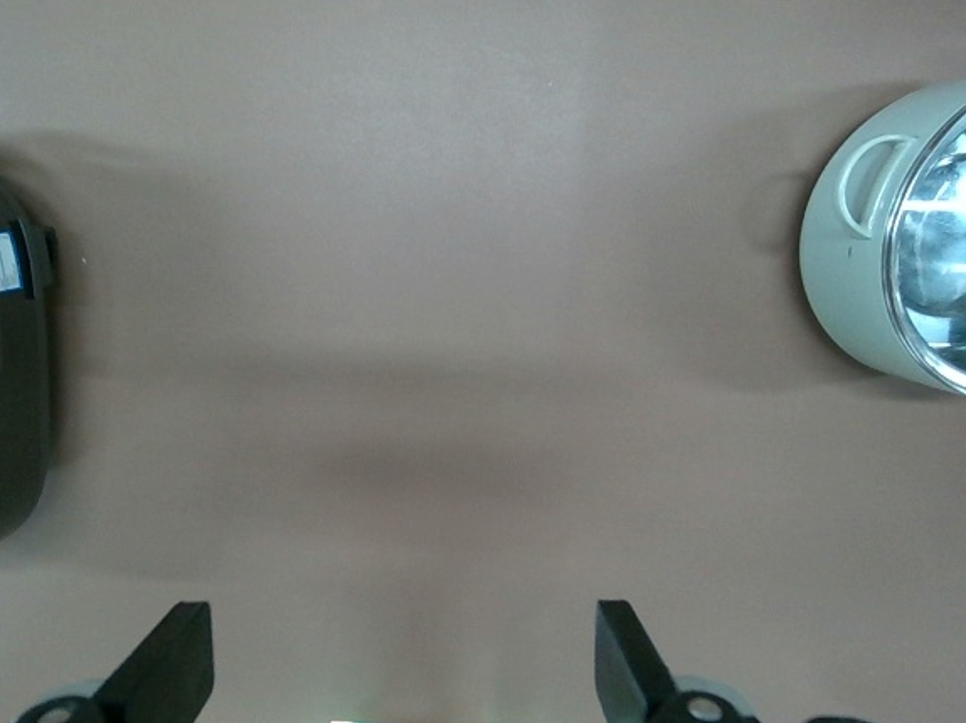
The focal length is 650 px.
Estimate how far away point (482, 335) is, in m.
0.601
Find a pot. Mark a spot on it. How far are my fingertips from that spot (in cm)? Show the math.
Where the fingertips would meet: at (405, 615), depth ~ 16.4 cm
Pot: at (855, 253), depth ~ 49.1 cm
Forward = object depth - fingertip depth = 49.1 - 16.4 = 32.7 cm
Right of the fingertips ~ 32.1 cm
Down from the fingertips ~ -15.0 cm
Distance = sqrt(forward**2 + right**2 + down**2) = sqrt(32.7**2 + 32.1**2 + (-15.0)**2) = 48.2 cm
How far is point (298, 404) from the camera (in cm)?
61.7
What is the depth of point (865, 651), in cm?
67.3
